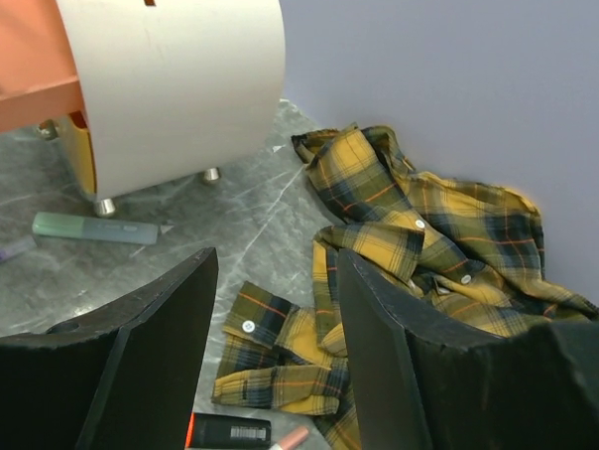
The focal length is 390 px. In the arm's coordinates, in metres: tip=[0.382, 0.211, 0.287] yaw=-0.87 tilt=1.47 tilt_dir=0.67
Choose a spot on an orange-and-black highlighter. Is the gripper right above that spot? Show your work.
Orange-and-black highlighter: pixel (209, 430)
Where the gripper would land: (197, 381)
Error right in the image ≈ 0.014 m
Error up in the image ≈ -0.041 m
Image right, in the arm's axes = (cos(yaw), sin(yaw)) = (cos(-0.87), sin(-0.87)) = (0.645, -0.764)
Image up, in the arm's axes = (-sin(yaw), cos(yaw)) = (0.764, 0.645)
Move = error right · image right + error up · image up = 0.014 · (0.645, -0.764) + (-0.041) · (0.764, 0.645) = (-0.022, -0.037) m
Target = tip + move = (0.382, 0.211) + (-0.022, -0.037) = (0.360, 0.174) m
Length of the move = √((-0.022)² + (-0.037)²) = 0.043 m
Lined up (within 0.02 m)? 0.043 ≥ 0.02, so no
